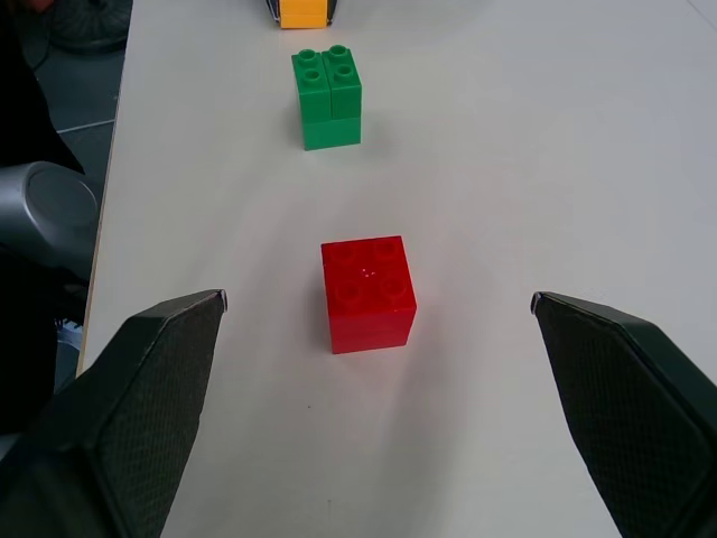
What's farther from the viewpoint: point (411,444) or point (201,212)? Tell me briefly.
=> For point (411,444) versus point (201,212), the deeper object is point (201,212).
What's farther from the viewpoint: point (379,432) or point (110,203)? Tell me briefly.
=> For point (379,432) versus point (110,203), the deeper object is point (110,203).
What's farther from the viewpoint: point (481,163) or point (104,288)? Tell me briefly.
=> For point (481,163) versus point (104,288), the deeper object is point (481,163).
